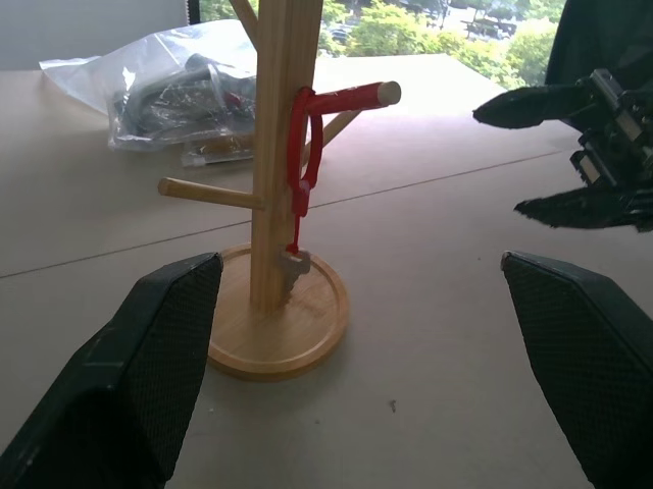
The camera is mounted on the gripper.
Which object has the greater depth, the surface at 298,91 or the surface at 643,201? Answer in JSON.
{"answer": "surface at 643,201"}
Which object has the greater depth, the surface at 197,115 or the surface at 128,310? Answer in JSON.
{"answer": "surface at 197,115"}
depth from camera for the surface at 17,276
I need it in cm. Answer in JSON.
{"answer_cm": 30}
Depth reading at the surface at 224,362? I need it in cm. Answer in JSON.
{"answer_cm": 26}
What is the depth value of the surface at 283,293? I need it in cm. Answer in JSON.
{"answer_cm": 30}
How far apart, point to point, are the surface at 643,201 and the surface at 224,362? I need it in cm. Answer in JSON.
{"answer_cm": 28}
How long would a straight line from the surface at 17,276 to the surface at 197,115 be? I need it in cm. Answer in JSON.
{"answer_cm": 25}
